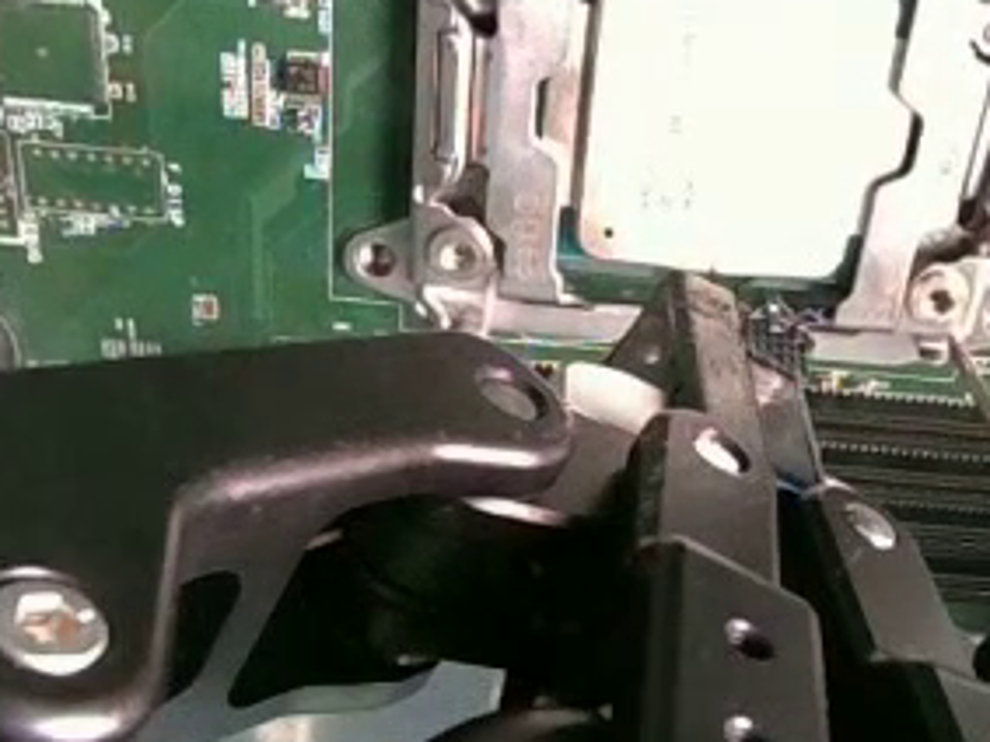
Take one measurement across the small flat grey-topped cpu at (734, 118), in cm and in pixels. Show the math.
Real size ≈ 4.4 cm
Opposite edges: (586, 100), (909, 140)
Size in the image = sqrt((909 - 586)^2 + (140 - 100)^2) = 325 px
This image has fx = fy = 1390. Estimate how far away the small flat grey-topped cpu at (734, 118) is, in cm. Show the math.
Distance = focal length * real size / size in the image = 1390 * 4.4 / 325 = 18.8 cm
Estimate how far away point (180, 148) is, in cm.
19.4
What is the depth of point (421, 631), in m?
0.109
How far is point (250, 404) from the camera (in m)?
0.095
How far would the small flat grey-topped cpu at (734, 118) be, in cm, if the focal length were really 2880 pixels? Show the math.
Distance = focal length * real size / size in the image = 2880 * 4.4 / 325 = 39.0 cm
